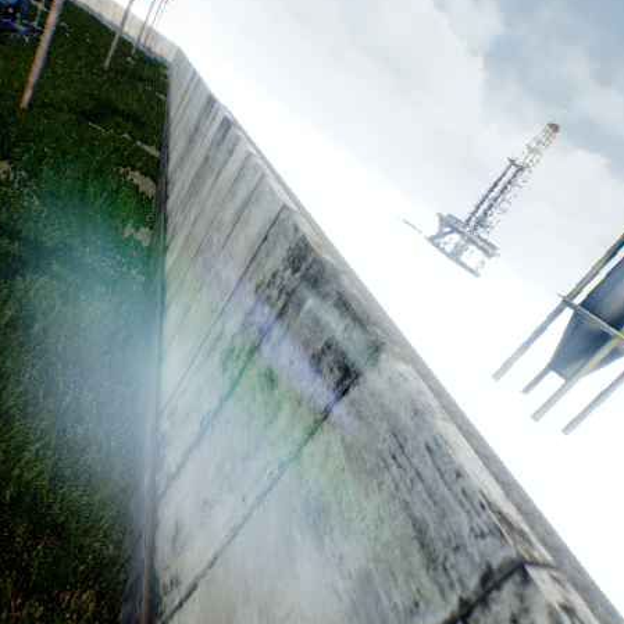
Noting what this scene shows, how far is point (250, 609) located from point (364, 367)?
1.47 meters

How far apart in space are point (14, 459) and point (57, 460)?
376 millimetres

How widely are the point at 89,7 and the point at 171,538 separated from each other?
285 feet

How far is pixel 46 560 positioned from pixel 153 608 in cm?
126

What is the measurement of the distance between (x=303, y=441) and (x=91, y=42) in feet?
165

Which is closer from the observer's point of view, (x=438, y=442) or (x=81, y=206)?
(x=438, y=442)

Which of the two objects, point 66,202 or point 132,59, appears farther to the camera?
point 132,59

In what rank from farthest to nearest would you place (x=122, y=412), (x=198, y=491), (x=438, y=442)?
1. (x=122, y=412)
2. (x=198, y=491)
3. (x=438, y=442)

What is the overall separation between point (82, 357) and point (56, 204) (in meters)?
5.44

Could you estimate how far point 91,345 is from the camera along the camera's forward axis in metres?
6.55

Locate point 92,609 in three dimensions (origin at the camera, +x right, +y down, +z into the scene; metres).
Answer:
(-1.93, 2.63, 3.77)

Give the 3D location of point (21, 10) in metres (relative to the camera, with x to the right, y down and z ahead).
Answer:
(-19.66, -20.27, 32.40)

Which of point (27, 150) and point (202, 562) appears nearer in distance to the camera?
point (202, 562)

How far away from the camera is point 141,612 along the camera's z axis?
342 centimetres

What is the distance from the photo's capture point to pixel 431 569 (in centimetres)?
154

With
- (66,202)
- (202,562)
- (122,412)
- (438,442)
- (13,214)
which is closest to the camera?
(438,442)

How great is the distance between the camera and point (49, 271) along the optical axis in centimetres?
737

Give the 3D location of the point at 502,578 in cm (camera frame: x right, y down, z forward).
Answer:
(60, 84, 132)

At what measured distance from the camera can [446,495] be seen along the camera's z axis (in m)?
1.61

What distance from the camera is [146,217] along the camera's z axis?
12.5 metres

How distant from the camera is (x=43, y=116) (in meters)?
15.1

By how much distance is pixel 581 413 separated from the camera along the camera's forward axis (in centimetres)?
2094

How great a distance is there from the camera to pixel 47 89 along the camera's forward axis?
17.1 metres
